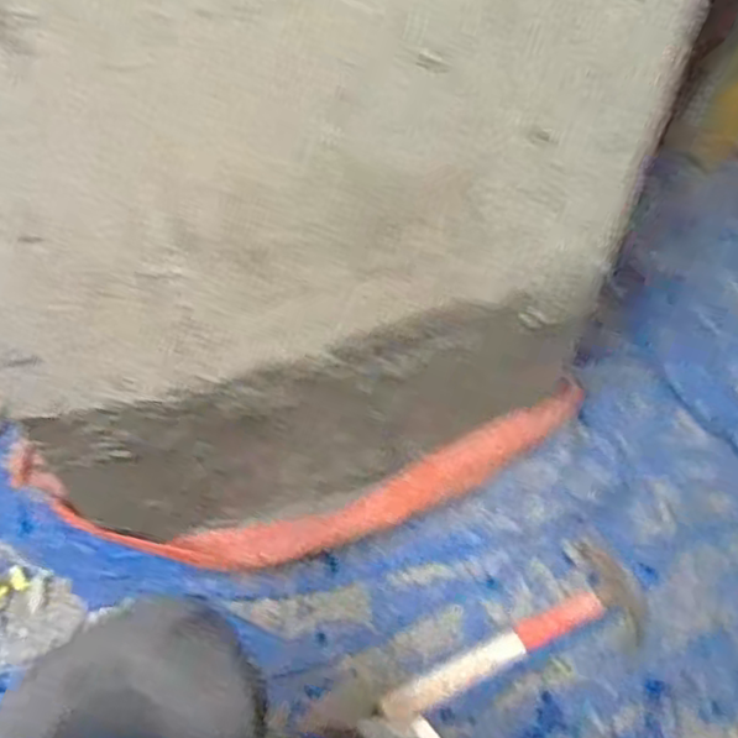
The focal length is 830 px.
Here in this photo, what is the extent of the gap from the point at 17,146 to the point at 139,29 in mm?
99

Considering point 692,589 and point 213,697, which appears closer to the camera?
point 213,697

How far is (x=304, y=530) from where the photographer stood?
2.838 ft

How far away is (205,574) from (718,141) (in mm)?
906

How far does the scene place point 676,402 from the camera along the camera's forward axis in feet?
3.426

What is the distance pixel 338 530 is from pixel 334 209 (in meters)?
0.410

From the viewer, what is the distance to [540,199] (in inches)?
24.39

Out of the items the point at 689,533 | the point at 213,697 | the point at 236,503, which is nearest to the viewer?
the point at 213,697

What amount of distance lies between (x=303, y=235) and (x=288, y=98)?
110mm

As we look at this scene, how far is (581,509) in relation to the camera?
937 mm

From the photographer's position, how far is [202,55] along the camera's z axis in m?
0.446

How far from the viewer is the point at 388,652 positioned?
870 mm

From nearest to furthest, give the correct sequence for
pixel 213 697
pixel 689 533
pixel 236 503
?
pixel 213 697 → pixel 236 503 → pixel 689 533

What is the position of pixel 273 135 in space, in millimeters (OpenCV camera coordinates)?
(-58, -138, 506)

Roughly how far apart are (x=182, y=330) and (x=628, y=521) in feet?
1.842

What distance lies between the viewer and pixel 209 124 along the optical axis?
0.479 meters

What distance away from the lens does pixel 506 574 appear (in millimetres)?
894

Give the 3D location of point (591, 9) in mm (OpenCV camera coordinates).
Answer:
(126, -205, 508)

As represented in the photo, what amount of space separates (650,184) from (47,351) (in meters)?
0.953

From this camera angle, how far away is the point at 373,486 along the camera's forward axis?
0.868 m

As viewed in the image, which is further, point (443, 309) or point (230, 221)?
point (443, 309)

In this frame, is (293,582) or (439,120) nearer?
(439,120)

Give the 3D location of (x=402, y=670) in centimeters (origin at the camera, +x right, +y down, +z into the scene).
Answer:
(3.4, 32.2, 86.3)
